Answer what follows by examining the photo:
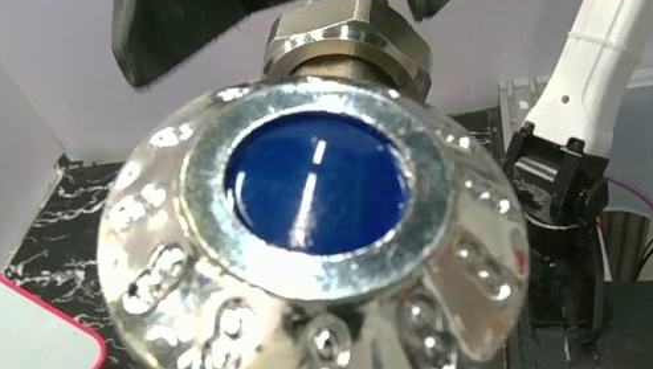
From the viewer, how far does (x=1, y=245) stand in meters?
0.86

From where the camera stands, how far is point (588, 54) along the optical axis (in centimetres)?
47.8

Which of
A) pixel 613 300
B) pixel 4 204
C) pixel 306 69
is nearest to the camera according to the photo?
pixel 306 69

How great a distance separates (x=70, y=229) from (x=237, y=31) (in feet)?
1.27

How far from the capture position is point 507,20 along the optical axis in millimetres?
736

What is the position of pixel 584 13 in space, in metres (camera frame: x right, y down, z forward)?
(0.213, -0.140, 0.484)

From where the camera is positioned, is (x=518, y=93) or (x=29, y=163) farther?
(x=29, y=163)

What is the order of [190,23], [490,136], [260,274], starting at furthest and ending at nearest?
[490,136]
[190,23]
[260,274]

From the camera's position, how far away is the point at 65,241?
2.744 ft

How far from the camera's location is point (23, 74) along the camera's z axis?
0.91 metres

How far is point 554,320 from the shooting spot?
535mm

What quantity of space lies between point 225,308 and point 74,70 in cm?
94.5

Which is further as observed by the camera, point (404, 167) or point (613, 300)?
point (613, 300)

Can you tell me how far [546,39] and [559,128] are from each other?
11.94 inches

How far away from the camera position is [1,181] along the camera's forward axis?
878mm

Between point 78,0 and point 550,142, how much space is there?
2.140 feet

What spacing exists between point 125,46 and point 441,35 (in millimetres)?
667

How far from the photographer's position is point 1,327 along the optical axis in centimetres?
58.1

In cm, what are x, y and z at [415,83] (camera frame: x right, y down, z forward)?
(2.0, -2.2, 13.0)

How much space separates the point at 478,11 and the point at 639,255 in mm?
353

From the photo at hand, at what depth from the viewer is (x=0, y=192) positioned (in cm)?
87.2

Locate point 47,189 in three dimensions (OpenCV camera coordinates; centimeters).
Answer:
(-47.0, 0.9, 95.2)

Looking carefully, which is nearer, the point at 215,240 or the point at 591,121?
the point at 215,240
